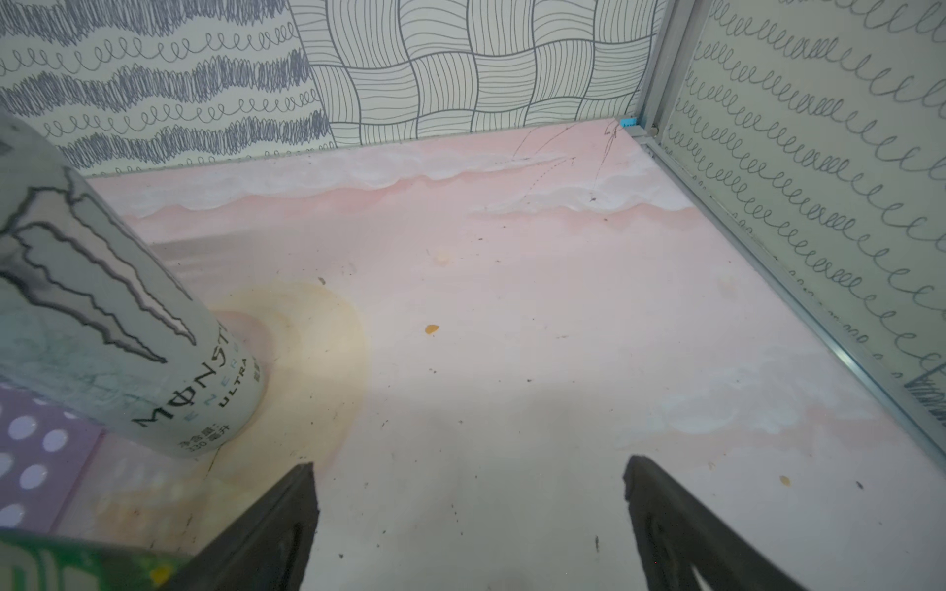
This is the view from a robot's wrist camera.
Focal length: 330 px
Q1. Check whether the silver-white can lies right of the TCP.
A1. no

Q2. What's the range from the camera to the silver-white can? Report lengths in cm. Round it. Reply in plain English.
A2. It's 11 cm away.

Q3. which way in the cam pic up or down so the jaws face the silver-white can
Reply in plain English.
A3. Go up to aim at the silver-white can.

